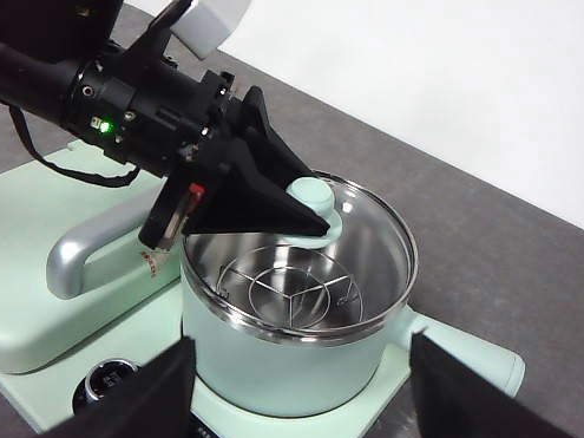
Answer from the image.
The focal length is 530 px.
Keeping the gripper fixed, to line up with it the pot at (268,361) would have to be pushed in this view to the right.
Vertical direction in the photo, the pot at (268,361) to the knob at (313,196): up.
